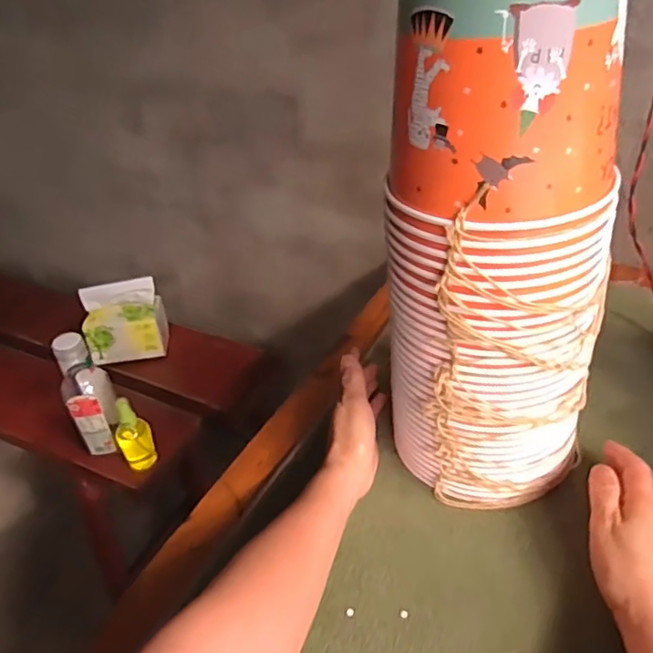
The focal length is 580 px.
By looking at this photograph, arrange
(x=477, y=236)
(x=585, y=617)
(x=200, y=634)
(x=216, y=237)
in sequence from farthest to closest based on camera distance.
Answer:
(x=216, y=237) → (x=585, y=617) → (x=477, y=236) → (x=200, y=634)

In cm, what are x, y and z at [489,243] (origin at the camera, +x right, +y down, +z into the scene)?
(10.4, -5.3, 37.3)

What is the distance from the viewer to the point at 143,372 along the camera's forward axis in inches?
42.40

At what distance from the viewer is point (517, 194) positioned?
354 mm

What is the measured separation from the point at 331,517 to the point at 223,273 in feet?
2.94

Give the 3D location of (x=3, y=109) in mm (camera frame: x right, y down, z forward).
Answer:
(-744, -499, 1346)

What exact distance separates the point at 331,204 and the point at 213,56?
30.9cm

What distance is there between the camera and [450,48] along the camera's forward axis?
0.33 m

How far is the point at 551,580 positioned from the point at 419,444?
0.465ft

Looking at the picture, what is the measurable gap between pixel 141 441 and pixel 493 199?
25.44 inches

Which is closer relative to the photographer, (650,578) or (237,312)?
(650,578)

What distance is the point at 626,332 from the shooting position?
26.57 inches

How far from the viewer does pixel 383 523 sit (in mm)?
499

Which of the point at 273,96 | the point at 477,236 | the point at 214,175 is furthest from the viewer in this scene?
the point at 214,175

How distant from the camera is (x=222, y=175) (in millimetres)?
1106

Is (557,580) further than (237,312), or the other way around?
(237,312)

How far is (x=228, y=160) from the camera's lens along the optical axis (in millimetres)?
1073

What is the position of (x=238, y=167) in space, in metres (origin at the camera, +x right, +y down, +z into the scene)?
(-0.162, -0.293, 1.075)

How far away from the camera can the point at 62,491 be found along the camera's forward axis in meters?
1.31

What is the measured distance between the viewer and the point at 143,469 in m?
0.87

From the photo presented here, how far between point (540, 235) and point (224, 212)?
0.88 metres

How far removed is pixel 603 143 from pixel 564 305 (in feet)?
0.35
